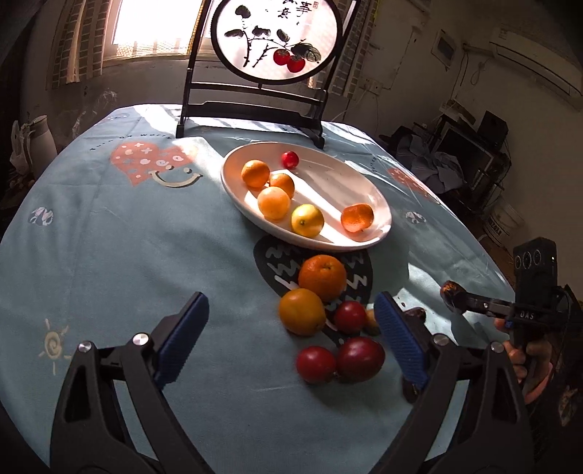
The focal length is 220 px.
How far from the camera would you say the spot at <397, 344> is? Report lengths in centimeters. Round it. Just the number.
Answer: 8
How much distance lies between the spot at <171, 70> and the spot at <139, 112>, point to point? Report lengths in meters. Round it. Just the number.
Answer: 0.54
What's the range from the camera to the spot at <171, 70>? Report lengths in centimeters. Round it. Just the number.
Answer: 74
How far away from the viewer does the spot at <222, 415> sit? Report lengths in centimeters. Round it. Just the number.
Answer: 11
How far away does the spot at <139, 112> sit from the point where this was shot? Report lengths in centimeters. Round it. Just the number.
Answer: 45
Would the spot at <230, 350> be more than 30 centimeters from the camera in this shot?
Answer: nope
